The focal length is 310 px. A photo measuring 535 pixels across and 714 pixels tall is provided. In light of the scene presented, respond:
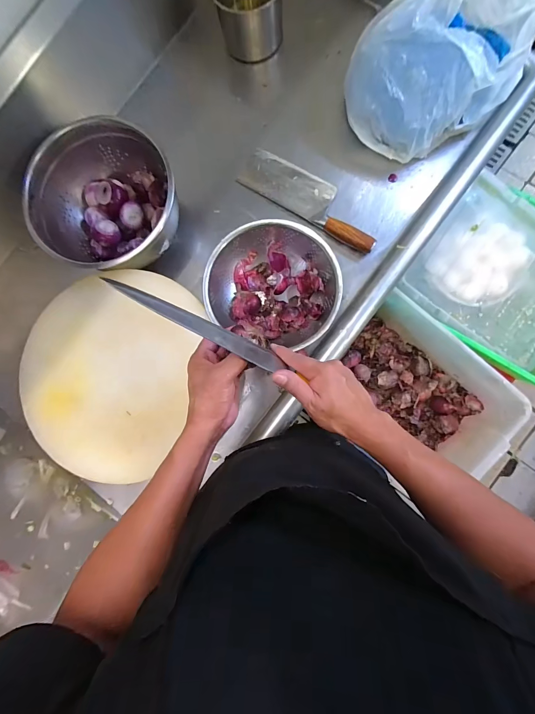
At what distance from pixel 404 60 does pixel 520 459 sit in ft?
5.04

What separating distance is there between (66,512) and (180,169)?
80.7 centimetres

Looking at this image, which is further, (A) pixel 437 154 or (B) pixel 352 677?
(A) pixel 437 154

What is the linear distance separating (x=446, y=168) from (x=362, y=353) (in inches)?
16.73

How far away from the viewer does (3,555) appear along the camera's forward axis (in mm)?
647

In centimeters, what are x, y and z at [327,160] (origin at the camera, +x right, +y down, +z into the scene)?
(12.2, -40.0, 64.3)

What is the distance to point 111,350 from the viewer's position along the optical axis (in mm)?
560

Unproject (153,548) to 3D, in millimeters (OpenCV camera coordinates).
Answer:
(-118, 200, 328)

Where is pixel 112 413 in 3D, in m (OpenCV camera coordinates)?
(-0.272, 0.099, 0.551)

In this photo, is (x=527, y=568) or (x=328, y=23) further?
(x=328, y=23)

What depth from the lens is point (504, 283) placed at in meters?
0.75

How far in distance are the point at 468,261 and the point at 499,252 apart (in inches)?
2.94

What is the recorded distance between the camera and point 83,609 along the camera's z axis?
299mm

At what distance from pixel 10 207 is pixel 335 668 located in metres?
0.86

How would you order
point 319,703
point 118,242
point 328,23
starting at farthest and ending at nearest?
point 328,23, point 118,242, point 319,703

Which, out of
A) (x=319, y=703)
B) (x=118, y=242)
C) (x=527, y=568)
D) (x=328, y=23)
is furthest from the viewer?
(x=328, y=23)

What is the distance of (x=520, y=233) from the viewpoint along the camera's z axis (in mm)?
726

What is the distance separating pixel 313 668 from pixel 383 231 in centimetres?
64.0

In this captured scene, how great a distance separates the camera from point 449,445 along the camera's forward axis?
0.76 metres

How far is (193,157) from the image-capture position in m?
0.78

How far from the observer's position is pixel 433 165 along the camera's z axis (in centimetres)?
61.0

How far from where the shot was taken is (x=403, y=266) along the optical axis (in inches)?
22.71

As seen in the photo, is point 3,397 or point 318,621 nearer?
point 318,621
